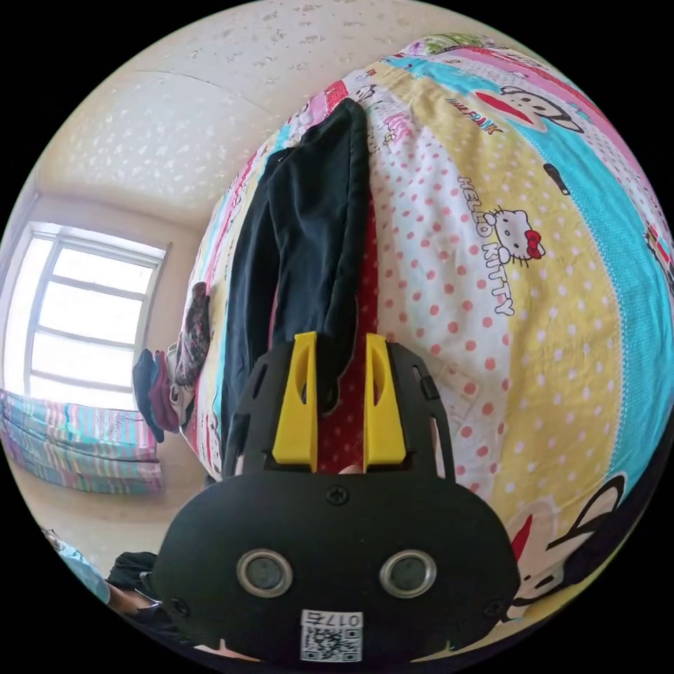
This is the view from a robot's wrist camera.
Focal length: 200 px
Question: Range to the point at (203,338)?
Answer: I'd say 51cm.

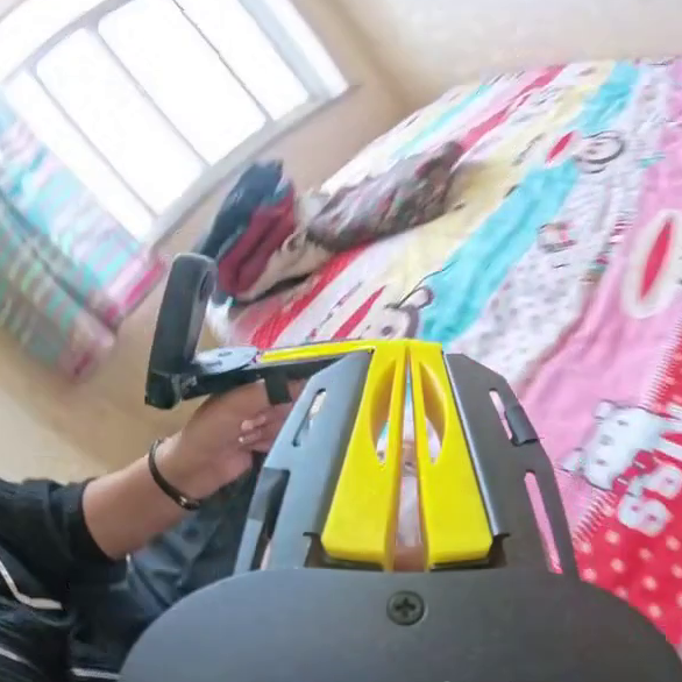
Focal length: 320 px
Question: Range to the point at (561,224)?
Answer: I'd say 38cm.

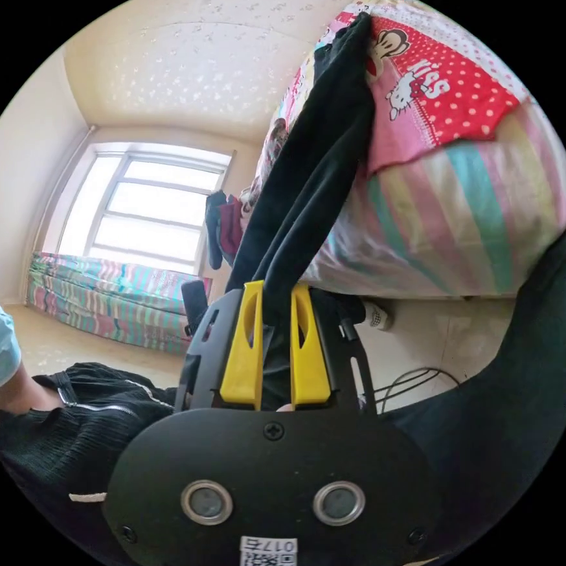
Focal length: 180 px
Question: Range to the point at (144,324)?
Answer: I'd say 111cm.

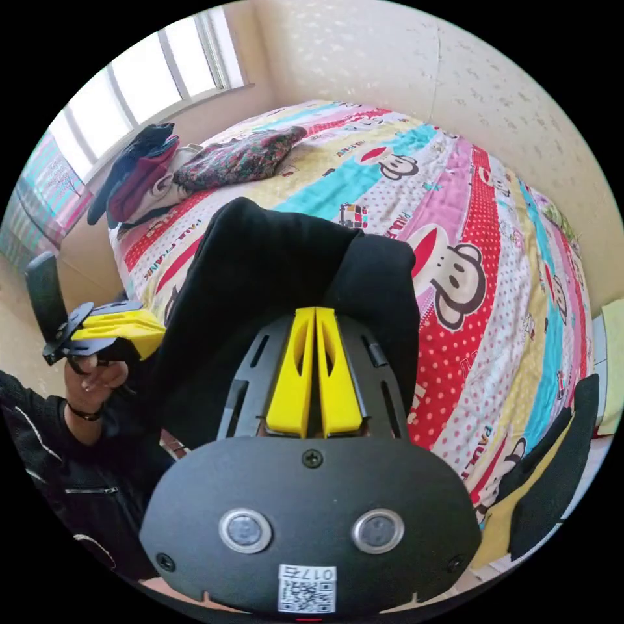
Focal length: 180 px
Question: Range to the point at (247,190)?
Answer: I'd say 35cm.

